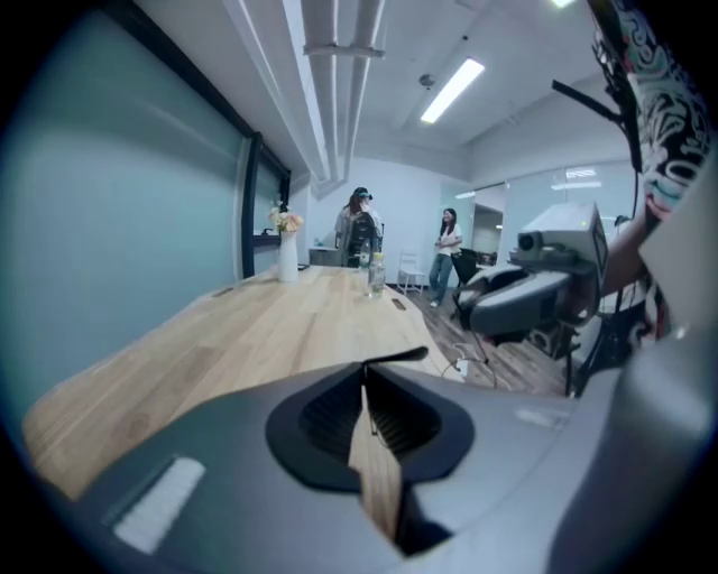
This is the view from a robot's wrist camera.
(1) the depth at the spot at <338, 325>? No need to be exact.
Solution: 44 centimeters, roughly.
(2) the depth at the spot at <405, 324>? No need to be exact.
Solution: 48 centimeters, roughly.
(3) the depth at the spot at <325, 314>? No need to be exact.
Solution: 49 centimeters, roughly.
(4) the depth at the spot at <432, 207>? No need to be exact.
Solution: 336 centimeters, roughly.
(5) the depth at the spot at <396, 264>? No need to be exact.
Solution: 357 centimeters, roughly.
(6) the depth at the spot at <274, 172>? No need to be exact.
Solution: 164 centimeters, roughly.
